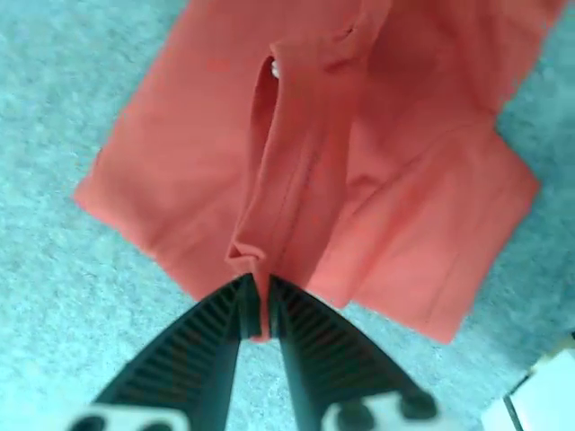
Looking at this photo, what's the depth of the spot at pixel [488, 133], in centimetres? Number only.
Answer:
19.1
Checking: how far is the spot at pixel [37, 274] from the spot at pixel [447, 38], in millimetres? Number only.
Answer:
299
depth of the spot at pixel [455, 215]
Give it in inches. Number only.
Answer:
7.8
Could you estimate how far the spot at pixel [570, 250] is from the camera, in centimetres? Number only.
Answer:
21.4
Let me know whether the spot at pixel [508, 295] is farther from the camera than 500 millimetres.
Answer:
Nope
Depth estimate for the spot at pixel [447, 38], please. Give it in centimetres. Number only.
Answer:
18.3
